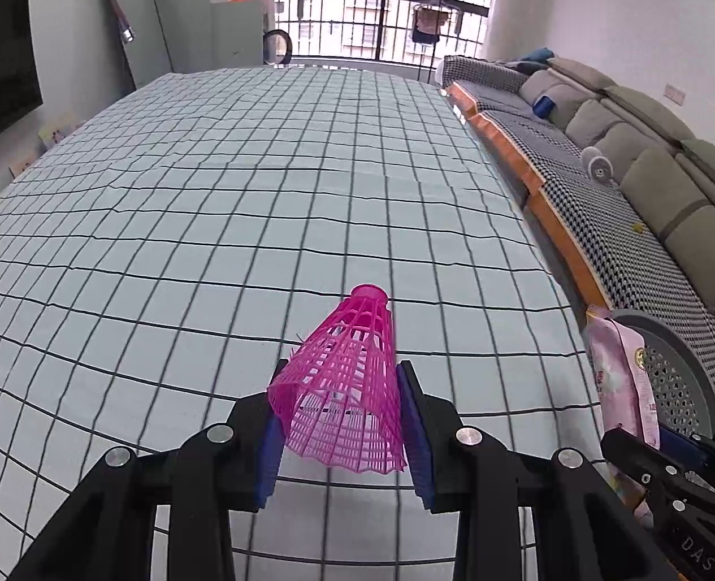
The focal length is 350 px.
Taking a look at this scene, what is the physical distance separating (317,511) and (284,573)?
0.137 ft

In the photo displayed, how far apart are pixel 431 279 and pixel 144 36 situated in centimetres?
229.6

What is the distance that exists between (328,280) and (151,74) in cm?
220.5

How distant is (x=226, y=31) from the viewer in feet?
5.24

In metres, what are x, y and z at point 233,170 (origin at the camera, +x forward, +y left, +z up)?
(0.387, 0.151, 0.147)

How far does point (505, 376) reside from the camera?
9.04 inches

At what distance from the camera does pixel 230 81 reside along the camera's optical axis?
2.293 feet

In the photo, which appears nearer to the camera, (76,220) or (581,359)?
(581,359)

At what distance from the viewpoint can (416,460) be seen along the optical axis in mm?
82

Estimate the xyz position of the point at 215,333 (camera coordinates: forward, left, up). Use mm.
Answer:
(231, 101, -31)

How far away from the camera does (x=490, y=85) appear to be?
2263mm

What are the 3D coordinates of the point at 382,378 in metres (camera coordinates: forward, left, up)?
(0.102, -0.008, -0.027)

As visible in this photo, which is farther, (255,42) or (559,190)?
(255,42)

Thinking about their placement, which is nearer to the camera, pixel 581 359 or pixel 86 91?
pixel 581 359

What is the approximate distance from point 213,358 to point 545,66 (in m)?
3.17

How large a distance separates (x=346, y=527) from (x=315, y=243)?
0.23m

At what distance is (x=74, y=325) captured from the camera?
214 mm

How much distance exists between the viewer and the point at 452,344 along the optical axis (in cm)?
24.6

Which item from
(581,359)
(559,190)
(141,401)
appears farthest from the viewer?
(559,190)

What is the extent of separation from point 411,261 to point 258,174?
8.42 inches

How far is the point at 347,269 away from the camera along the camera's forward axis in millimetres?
288

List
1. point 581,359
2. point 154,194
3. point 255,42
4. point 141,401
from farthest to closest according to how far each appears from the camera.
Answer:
point 255,42 → point 154,194 → point 581,359 → point 141,401

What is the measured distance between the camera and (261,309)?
250mm
